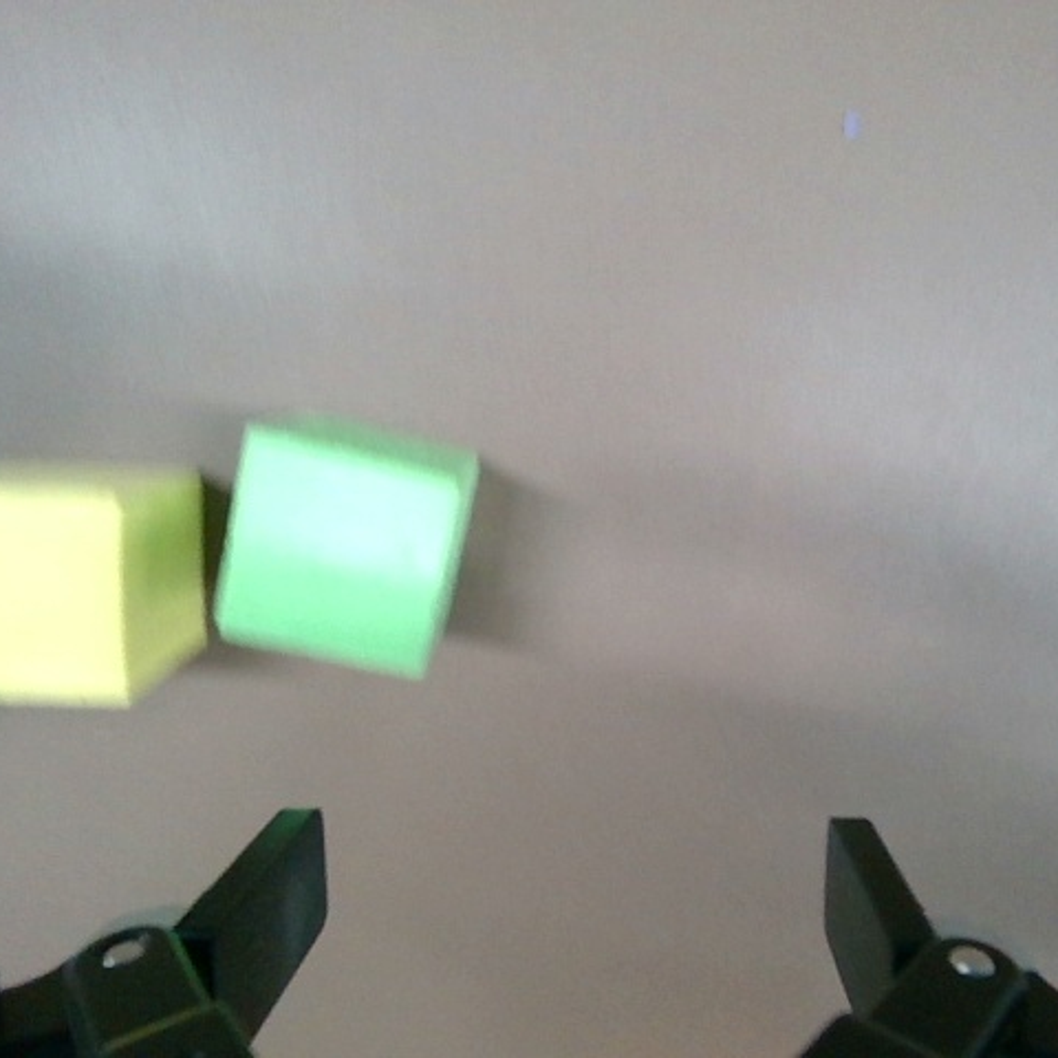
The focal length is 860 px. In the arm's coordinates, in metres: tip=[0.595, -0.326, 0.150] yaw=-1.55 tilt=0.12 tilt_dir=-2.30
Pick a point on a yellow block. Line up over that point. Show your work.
Yellow block: at (58, 571)
Going straight down, the gripper lands at: (564, 636)
Offset right in the image ≈ -0.143 m
Offset up in the image ≈ 0.043 m
Image right, in the arm's axes = (cos(yaw), sin(yaw)) = (cos(-1.55), sin(-1.55)) = (0.021, -1.000)
Image up, in the arm's axes = (-sin(yaw), cos(yaw)) = (1.000, 0.021)
Move = offset right × image right + offset up × image up = -0.143 × (0.021, -1.000) + 0.043 × (1.000, 0.021) = (0.040, 0.144) m
New position = tip + move = (0.595, -0.326) + (0.040, 0.144) = (0.635, -0.182) m
Distance to move = √(0.040² + 0.144²) = 0.149 m
Lined up before the move (within 0.02 m)? 0.149 ≥ 0.02, so no
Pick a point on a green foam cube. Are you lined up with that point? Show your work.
Green foam cube: at (347, 527)
Going straight down, the gripper lands at: (564, 636)
Offset right in the image ≈ -0.061 m
Offset up in the image ≈ 0.052 m
Image right, in the arm's axes = (cos(yaw), sin(yaw)) = (cos(-1.55), sin(-1.55)) = (0.021, -1.000)
Image up, in the arm's axes = (-sin(yaw), cos(yaw)) = (1.000, 0.021)
Move = offset right × image right + offset up × image up = -0.061 × (0.021, -1.000) + 0.052 × (1.000, 0.021) = (0.051, 0.062) m
New position = tip + move = (0.595, -0.326) + (0.051, 0.062) = (0.646, -0.264) m
Distance to move = √(0.051² + 0.062²) = 0.080 m
Lined up (within 0.02 m)? 0.080 ≥ 0.02, so no
